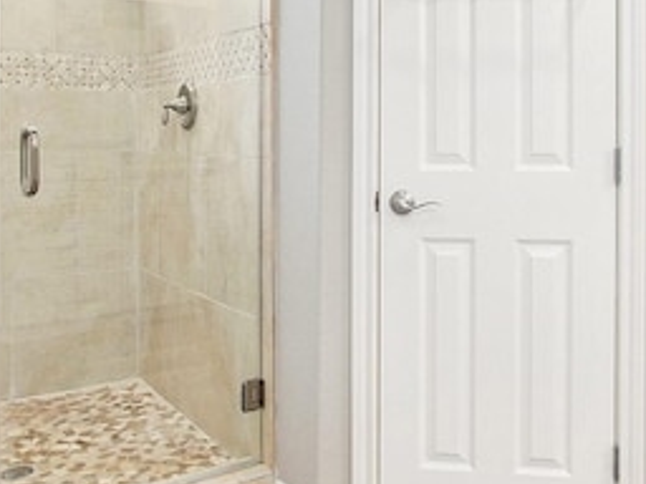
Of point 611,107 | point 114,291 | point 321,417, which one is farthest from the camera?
point 114,291

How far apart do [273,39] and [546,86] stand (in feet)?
2.88

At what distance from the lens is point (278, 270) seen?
242cm

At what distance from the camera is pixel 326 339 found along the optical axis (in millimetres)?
2226

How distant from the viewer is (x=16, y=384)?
2589 mm

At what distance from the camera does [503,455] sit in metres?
2.12

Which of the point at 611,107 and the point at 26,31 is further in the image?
the point at 26,31

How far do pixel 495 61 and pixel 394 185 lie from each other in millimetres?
432

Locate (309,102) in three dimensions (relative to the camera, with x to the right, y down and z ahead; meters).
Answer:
(-0.04, -0.41, 2.18)

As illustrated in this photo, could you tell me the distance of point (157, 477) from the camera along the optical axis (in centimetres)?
250

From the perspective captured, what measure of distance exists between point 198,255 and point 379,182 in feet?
2.81

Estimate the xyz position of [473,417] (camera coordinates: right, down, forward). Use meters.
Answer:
(0.41, 0.46, 2.12)

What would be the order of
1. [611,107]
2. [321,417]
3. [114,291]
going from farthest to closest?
[114,291], [321,417], [611,107]

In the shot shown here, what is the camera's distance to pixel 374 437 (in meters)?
2.20

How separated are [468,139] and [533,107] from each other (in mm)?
195

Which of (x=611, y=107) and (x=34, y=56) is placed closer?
(x=611, y=107)

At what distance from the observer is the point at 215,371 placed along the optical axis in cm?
270

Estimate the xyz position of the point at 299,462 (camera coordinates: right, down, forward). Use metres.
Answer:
(-0.06, 0.63, 2.37)

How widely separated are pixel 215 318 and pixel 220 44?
0.92 m

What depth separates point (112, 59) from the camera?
2.61m

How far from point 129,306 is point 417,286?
3.77 ft

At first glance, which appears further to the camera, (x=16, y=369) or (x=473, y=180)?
(x=16, y=369)

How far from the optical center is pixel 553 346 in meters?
2.03
